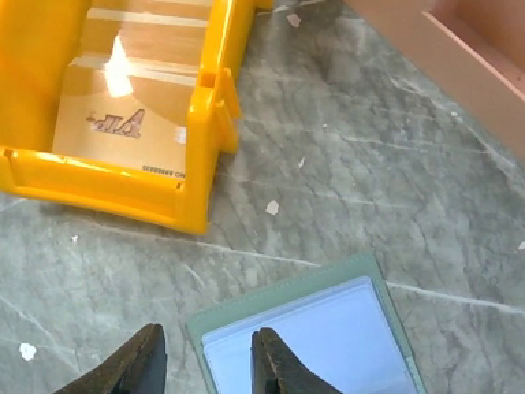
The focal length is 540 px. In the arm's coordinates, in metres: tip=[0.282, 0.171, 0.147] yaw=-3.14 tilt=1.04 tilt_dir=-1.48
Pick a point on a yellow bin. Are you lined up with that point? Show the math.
Yellow bin: pixel (21, 49)
Going straight down, the gripper lands at: (258, 343)
Error right in the image ≈ -0.114 m
Error up in the image ≈ 0.143 m
Image right, in the arm's axes = (cos(yaw), sin(yaw)) = (cos(-3.14), sin(-3.14)) = (-1.000, -0.002)
Image up, in the arm's axes = (-sin(yaw), cos(yaw)) = (0.002, -1.000)
Move = error right × image right + error up × image up = -0.114 × (-1.000, -0.002) + 0.143 × (0.002, -1.000) = (0.114, -0.143) m
Target = tip + move = (0.282, 0.171) + (0.114, -0.143) = (0.396, 0.028) m
Length of the move = √(0.114² + (-0.143)²) = 0.183 m
Lined up (within 0.02 m)? 0.183 ≥ 0.02, so no
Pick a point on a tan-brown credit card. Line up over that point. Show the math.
Tan-brown credit card: pixel (122, 118)
Going straight down, the gripper lands at: (258, 343)
Error right in the image ≈ -0.074 m
Error up in the image ≈ 0.122 m
Image right, in the arm's axes = (cos(yaw), sin(yaw)) = (cos(-3.14), sin(-3.14)) = (-1.000, -0.002)
Image up, in the arm's axes = (-sin(yaw), cos(yaw)) = (0.002, -1.000)
Move = error right × image right + error up × image up = -0.074 × (-1.000, -0.002) + 0.122 × (0.002, -1.000) = (0.074, -0.122) m
Target = tip + move = (0.282, 0.171) + (0.074, -0.122) = (0.356, 0.049) m
Length of the move = √(0.074² + (-0.122)²) = 0.143 m
Lined up already (within 0.02 m)? 0.143 ≥ 0.02, so no
